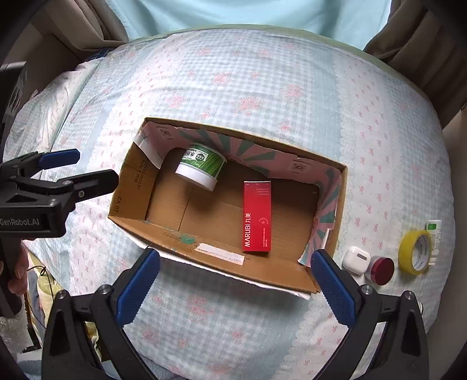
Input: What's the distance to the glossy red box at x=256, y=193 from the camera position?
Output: Somewhere near 26.4 cm.
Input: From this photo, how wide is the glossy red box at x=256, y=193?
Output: I'd say 4.0 cm.
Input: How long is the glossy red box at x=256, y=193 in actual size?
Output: It's about 10.3 cm long.
